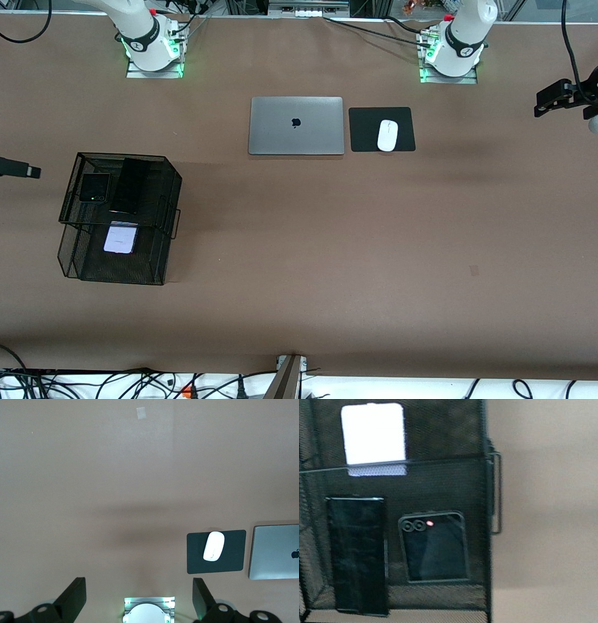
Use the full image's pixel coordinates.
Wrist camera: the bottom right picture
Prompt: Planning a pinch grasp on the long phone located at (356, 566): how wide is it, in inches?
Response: The real-world width of the long phone located at (356, 566) is close to 3 inches.

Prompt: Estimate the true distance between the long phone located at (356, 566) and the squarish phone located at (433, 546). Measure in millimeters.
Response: The segment joining the long phone located at (356, 566) and the squarish phone located at (433, 546) has a length of 99 millimeters.

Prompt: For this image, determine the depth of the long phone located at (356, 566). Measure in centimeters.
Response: Measured from the camera, the long phone located at (356, 566) is 42 centimeters away.

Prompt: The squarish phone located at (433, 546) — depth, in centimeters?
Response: From the viewpoint of this photo, the squarish phone located at (433, 546) is 39 centimeters away.

